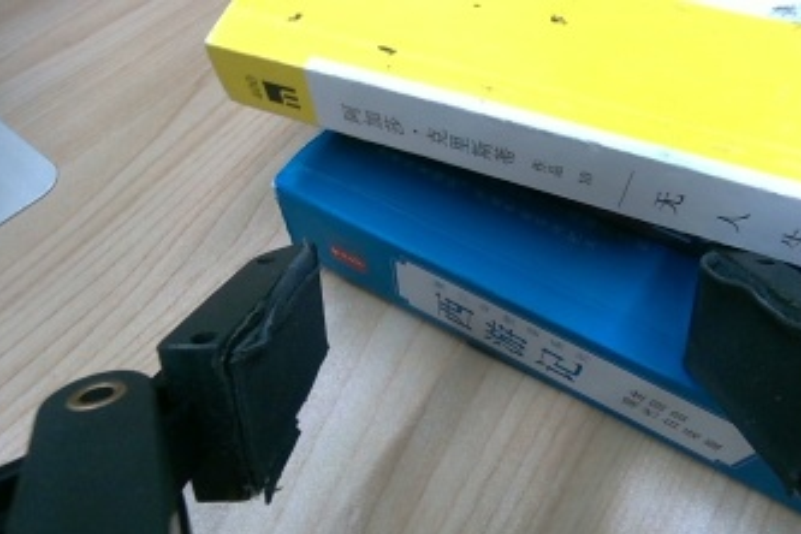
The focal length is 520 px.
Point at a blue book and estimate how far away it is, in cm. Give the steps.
Location: (503, 241)
Opposite edges: (564, 392), (645, 235)
Span in pixels = √((645 − 564)² + (392 − 235)²) = 177 px
Physical span ≈ 4.1 cm
Distance from the camera = focal length × physical span ÷ span in pixels = 520 × 4.1 ÷ 177 = 12.0 cm
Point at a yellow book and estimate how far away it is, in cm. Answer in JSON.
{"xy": [684, 73], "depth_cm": 8.2}
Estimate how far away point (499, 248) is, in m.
0.114
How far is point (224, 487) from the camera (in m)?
0.070
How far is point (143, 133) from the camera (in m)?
0.174
